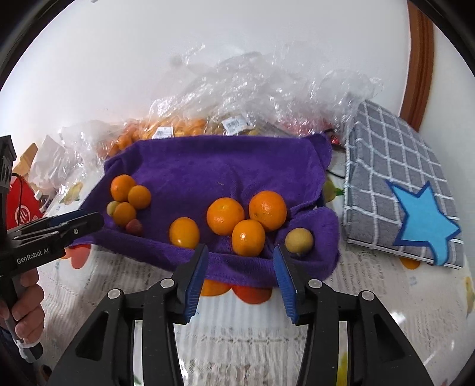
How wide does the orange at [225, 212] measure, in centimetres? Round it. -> 4 cm.
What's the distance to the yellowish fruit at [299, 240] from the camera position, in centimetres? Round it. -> 16 cm.
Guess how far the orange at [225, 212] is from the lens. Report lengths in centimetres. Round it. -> 18 cm.
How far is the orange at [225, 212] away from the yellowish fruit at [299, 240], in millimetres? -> 76 mm.
